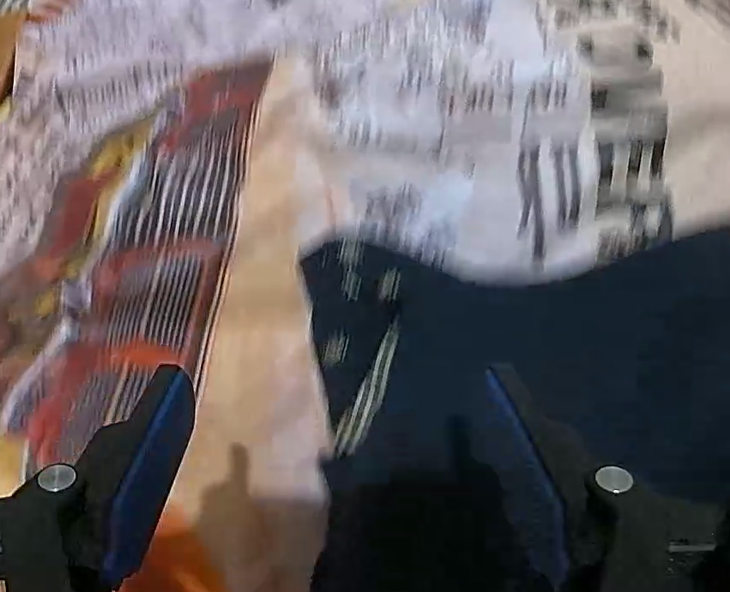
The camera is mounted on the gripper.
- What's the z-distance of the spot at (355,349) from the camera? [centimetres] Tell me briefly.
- Looks like 21.8 cm.
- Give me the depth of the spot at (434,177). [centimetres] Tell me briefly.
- Close to 24.3 cm.
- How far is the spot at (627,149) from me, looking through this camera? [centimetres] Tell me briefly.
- Looks like 22.7 cm.
